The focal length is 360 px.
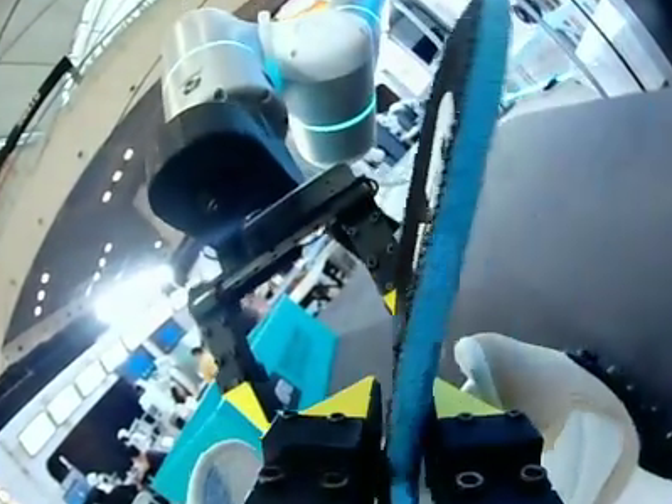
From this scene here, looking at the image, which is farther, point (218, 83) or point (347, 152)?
point (347, 152)

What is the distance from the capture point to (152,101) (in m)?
5.594

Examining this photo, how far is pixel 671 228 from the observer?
0.170 meters

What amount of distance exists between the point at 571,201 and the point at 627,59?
5.564 ft

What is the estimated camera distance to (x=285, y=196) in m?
0.200

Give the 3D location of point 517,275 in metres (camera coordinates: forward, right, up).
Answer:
(0.324, 0.181, -0.025)

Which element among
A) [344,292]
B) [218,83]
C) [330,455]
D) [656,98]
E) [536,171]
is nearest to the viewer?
[330,455]

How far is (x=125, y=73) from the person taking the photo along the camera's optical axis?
5110 mm

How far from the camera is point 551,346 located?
0.719ft

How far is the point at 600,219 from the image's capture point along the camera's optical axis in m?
0.255

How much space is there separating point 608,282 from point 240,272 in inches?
10.04

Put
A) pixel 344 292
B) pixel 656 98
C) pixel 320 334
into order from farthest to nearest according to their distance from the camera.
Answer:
pixel 344 292
pixel 320 334
pixel 656 98

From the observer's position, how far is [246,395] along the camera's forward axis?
0.588 feet

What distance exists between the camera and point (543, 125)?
1.800 ft

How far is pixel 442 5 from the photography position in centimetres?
388.5

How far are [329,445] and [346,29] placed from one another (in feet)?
1.071

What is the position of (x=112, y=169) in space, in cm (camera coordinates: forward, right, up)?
(593.4, -452.8, 154.2)

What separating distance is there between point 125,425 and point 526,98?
7423 mm

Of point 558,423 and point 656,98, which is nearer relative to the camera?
point 558,423

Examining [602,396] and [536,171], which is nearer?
[602,396]

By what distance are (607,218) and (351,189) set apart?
23.7cm

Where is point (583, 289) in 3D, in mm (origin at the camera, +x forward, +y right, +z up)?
(226, 189, -31)
